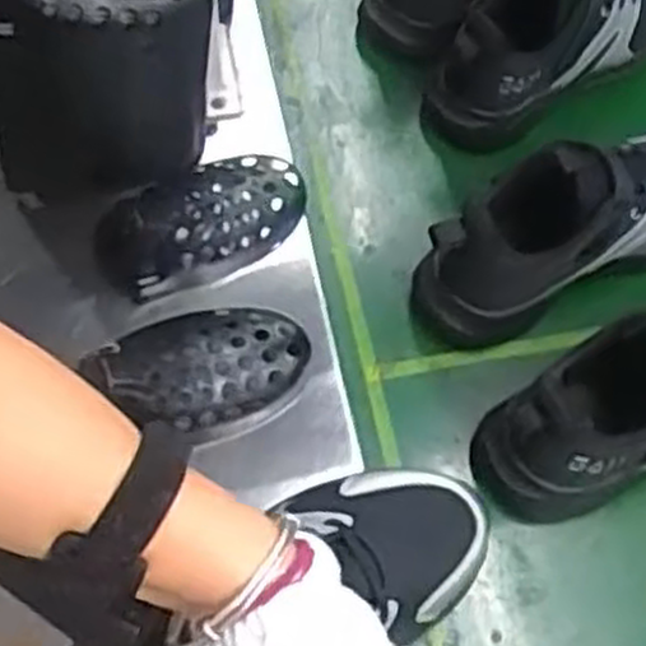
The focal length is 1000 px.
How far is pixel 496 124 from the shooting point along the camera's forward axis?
719 millimetres

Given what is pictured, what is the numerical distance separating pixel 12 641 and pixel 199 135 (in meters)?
0.409

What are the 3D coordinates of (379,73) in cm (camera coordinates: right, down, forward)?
(4.5, -19.9, 78.2)

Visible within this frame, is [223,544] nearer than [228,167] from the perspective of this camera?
Yes

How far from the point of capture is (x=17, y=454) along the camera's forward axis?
0.364 m

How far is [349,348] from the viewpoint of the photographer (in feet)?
2.173

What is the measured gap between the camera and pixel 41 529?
37.3cm

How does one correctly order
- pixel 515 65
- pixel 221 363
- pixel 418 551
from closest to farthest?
pixel 418 551, pixel 221 363, pixel 515 65

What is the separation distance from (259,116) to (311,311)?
6.73 inches

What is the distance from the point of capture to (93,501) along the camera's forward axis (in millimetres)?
376

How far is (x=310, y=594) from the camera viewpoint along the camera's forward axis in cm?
40.0

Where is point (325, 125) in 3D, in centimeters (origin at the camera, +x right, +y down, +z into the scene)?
(0.2, -15.1, 75.4)

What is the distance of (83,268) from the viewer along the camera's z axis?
0.654 m

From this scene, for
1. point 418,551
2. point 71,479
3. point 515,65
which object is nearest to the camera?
point 71,479

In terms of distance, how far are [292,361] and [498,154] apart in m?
0.240

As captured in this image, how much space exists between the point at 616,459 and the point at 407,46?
366mm

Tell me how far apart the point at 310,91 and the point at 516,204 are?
226mm

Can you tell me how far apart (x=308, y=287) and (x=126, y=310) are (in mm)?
120

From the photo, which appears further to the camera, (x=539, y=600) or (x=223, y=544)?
(x=539, y=600)

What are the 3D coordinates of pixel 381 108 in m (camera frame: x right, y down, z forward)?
(0.046, -0.169, 0.776)

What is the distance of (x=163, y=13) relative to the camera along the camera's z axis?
56.3 centimetres

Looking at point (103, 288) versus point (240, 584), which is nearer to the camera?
point (240, 584)

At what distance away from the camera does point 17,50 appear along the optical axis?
1.901ft
